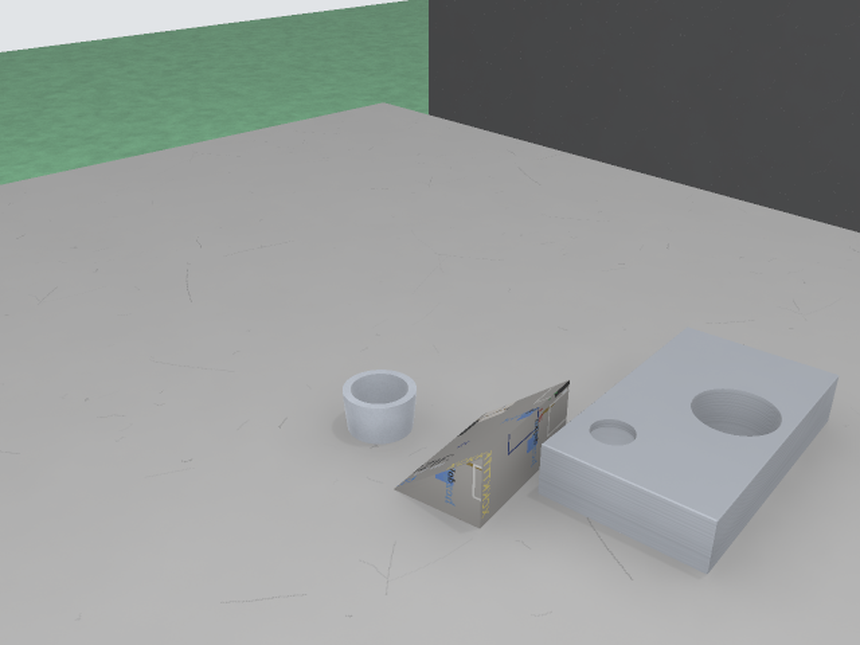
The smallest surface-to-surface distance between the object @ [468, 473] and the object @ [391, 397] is 2.0 cm.
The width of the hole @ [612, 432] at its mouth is 2.0 cm.
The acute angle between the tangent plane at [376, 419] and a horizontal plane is 86 deg.
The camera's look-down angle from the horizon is 27 deg.
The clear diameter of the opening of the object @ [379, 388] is 2.8 cm.
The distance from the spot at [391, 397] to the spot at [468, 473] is 9.4 cm.
